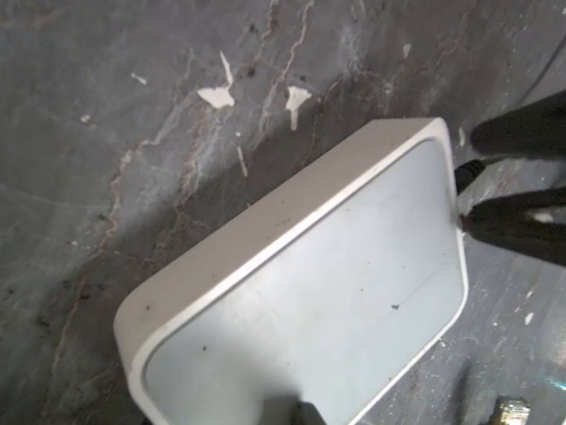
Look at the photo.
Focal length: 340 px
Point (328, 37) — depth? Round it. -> It's 0.10 m away.
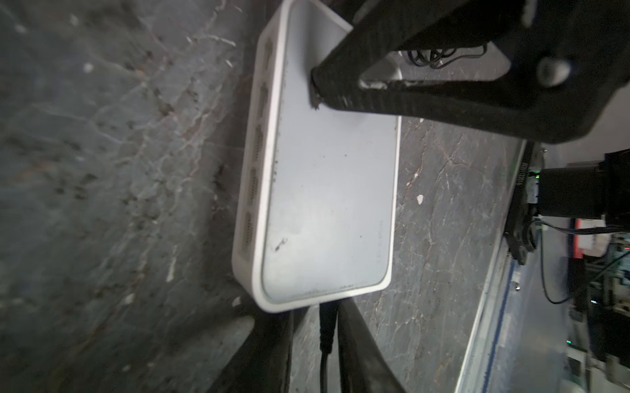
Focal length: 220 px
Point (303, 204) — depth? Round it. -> It's 0.08 m away.
